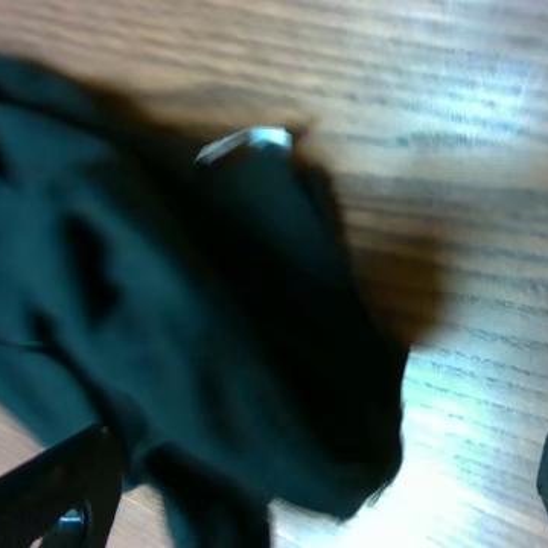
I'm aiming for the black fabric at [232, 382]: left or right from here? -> Left
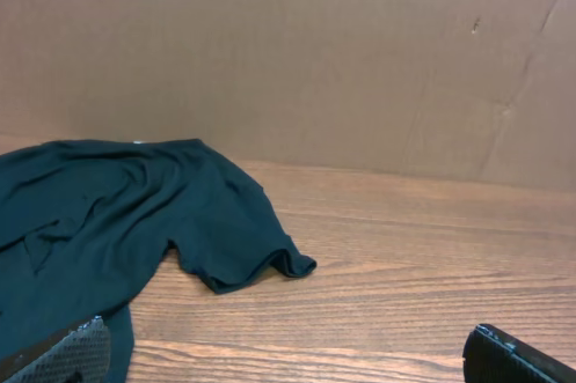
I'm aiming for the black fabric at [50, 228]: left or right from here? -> Left
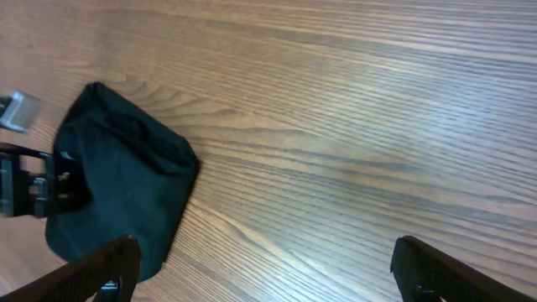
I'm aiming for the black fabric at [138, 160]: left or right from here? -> Left
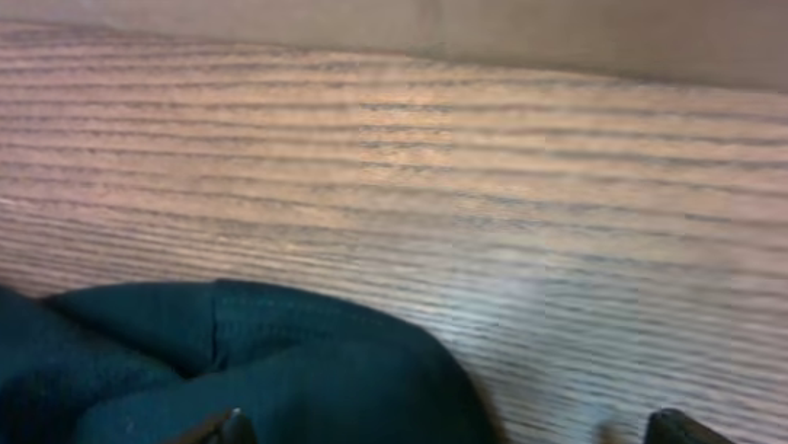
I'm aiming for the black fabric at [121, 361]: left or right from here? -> Left
